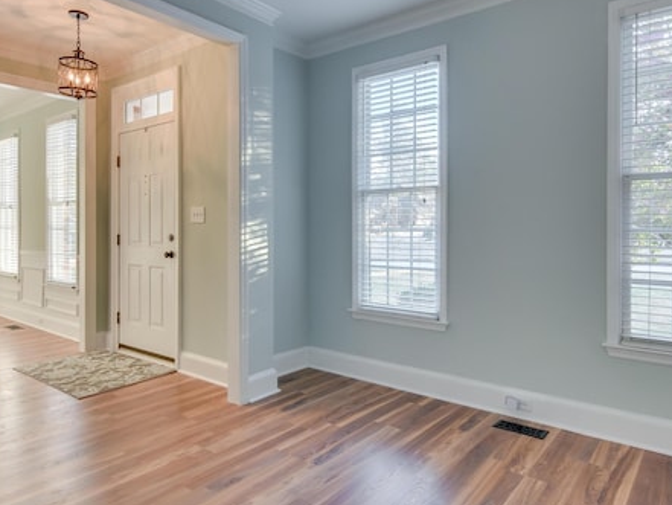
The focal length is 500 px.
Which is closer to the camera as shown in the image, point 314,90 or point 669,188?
point 669,188

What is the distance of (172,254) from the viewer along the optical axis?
434 cm

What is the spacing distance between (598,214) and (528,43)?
1.16 m

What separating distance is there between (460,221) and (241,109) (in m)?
1.71

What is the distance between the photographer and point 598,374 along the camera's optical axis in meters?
2.88

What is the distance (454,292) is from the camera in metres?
3.45

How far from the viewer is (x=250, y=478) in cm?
249

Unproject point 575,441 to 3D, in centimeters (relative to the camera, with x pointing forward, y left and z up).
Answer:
(284, -137, -108)

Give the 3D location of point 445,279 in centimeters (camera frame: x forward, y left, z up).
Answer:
(347, -77, -19)

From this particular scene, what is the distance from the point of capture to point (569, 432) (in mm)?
2960

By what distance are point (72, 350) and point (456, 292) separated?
386 centimetres

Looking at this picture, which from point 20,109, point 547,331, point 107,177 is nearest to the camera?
point 547,331

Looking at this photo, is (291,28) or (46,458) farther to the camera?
(291,28)

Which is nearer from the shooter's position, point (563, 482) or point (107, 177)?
point (563, 482)

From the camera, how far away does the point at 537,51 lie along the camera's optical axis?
9.85 feet

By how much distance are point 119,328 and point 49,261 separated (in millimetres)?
1758

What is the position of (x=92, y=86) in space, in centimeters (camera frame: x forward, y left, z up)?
(379, 185, 127)

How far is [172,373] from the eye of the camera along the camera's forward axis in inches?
168

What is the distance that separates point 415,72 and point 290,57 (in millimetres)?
1162

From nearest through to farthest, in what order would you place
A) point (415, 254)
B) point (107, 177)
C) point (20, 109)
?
1. point (415, 254)
2. point (107, 177)
3. point (20, 109)

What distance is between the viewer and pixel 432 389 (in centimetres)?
358

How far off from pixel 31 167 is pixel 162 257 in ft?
10.3

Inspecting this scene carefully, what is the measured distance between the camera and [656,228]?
8.73ft
